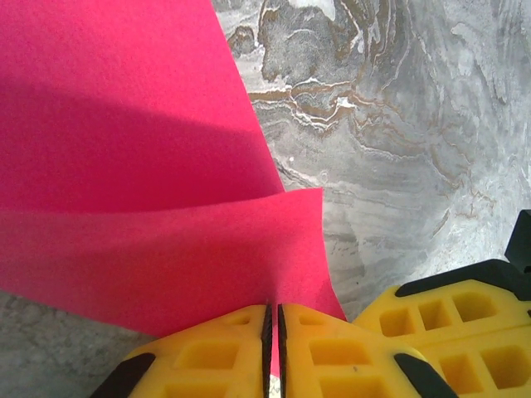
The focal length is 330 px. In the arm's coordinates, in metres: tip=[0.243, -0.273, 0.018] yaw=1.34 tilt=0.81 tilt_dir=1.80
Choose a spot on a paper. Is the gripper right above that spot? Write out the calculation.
Paper: pixel (150, 220)
Going straight down, the gripper lands at: (271, 320)
Gap right in the image ≈ -0.035 m
Gap up in the image ≈ 0.035 m
Image right, in the arm's axes = (cos(yaw), sin(yaw)) = (cos(1.34), sin(1.34)) = (0.229, 0.973)
Image up, in the arm's axes = (-sin(yaw), cos(yaw)) = (-0.973, 0.229)
Move = gap right × image right + gap up × image up = -0.035 × (0.229, 0.973) + 0.035 × (-0.973, 0.229) = (-0.042, -0.026) m
New position = tip + move = (0.243, -0.273) + (-0.042, -0.026) = (0.201, -0.299) m
Distance to move = √((-0.042)² + (-0.026)²) = 0.049 m
Lined up (within 0.02 m)? 0.049 ≥ 0.02, so no
